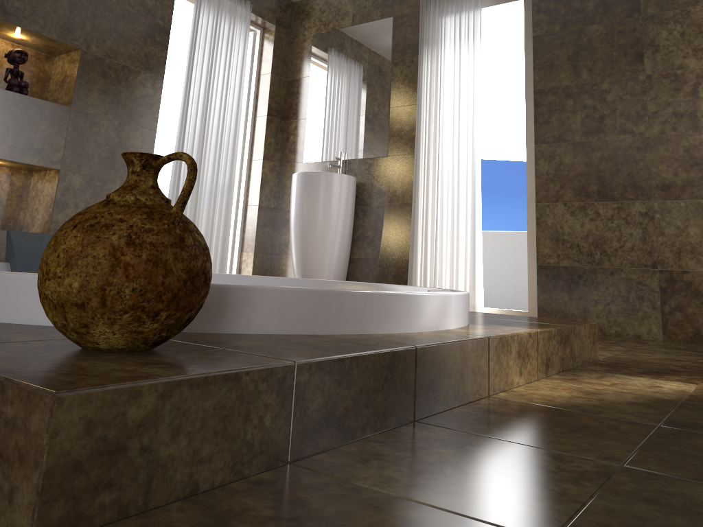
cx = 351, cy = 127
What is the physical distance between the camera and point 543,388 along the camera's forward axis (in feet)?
4.70

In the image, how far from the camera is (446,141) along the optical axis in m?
3.97

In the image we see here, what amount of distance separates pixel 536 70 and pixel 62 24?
9.32 ft

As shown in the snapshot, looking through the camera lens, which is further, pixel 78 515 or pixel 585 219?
pixel 585 219

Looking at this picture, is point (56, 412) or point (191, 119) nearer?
point (56, 412)

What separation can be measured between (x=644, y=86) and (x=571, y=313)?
4.37 ft

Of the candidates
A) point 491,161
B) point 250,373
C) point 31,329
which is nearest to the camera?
point 250,373

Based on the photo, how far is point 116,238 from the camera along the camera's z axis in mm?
749

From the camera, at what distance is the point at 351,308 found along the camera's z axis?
120 centimetres

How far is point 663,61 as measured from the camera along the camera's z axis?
3316mm

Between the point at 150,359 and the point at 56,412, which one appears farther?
the point at 150,359

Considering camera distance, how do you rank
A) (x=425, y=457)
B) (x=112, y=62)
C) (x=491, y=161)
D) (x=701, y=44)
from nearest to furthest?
(x=425, y=457), (x=701, y=44), (x=112, y=62), (x=491, y=161)

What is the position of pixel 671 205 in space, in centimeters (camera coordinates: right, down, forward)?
(169, 41, 313)

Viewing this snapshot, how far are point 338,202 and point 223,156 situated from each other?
3.06 feet

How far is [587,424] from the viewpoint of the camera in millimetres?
1077

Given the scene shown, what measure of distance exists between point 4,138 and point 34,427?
296cm

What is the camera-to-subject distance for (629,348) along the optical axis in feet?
8.25

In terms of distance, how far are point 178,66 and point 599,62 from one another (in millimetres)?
3472

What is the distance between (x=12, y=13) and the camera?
316cm

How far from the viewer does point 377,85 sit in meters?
4.41

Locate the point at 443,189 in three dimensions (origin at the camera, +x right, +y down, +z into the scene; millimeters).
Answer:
(602, 409, 3868)

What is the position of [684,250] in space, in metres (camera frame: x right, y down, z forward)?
(1.71, 0.63, 3.05)

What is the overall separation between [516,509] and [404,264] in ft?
10.9
